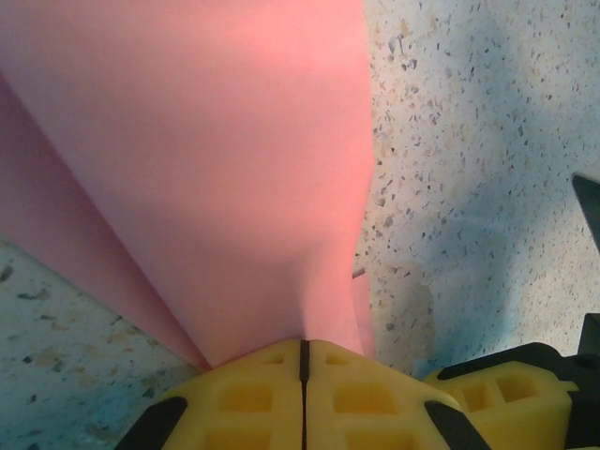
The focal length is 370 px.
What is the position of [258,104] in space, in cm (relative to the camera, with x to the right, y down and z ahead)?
(-0.8, -2.4, 7.3)

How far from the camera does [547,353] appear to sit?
0.118 metres

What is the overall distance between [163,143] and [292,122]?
28 millimetres

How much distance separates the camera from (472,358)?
0.158m

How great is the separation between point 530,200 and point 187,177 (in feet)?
0.521

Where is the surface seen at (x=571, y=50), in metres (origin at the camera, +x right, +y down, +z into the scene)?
(0.122, -0.079, 0.163)

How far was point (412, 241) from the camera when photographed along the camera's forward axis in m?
0.116

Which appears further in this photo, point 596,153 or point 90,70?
point 596,153

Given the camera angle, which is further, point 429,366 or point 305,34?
point 429,366

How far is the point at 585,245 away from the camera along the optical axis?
224 millimetres

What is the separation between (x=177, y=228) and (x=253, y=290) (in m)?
0.023

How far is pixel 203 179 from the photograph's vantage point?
0.070m

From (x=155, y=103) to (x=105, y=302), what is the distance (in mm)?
36

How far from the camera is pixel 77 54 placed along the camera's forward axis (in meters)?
0.055

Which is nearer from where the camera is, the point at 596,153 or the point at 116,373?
the point at 116,373

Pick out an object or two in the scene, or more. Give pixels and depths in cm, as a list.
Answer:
- paper (216, 168): 7.1 cm

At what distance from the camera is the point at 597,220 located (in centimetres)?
9.6

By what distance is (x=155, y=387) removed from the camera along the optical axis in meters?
0.074
